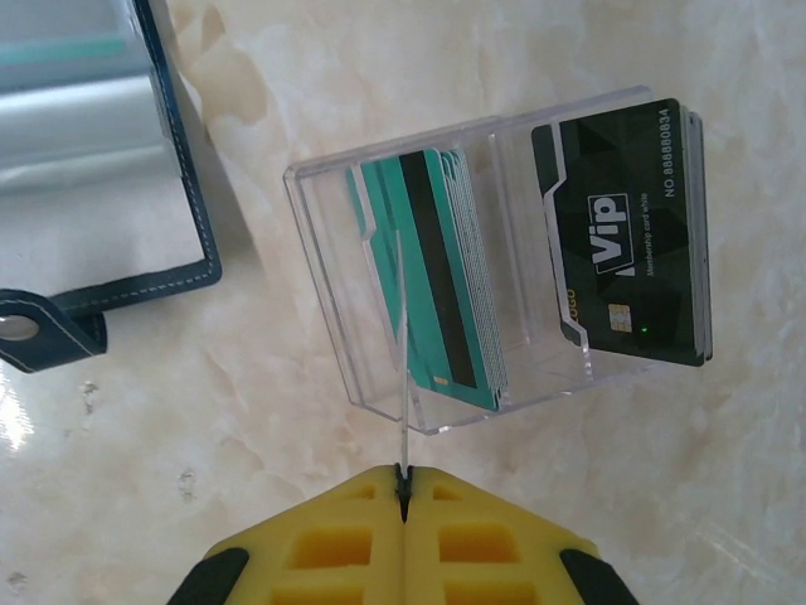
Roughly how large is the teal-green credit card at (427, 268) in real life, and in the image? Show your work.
Real size ≈ 9.2 cm
Edge pixels: (403, 155), (455, 397)
Apparent size = √((455 - 403)² + (397 - 155)²) = 248 px
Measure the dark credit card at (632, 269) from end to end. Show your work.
Real size ≈ 9.0 cm
Edge pixels: (625, 109), (636, 356)
Apparent size = √((636 - 625)² + (356 - 109)²) = 247 px
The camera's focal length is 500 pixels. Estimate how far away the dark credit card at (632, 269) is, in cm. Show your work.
Depth = focal length × real size / apparent size = 500 × 9.0 / 247 = 18.2 cm
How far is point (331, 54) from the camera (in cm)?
18.7
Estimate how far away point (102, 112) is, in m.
0.158
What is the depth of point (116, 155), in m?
0.161
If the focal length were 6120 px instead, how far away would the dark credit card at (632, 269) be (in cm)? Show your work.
Depth = focal length × real size / apparent size = 6120 × 9.0 / 247 = 223.0 cm
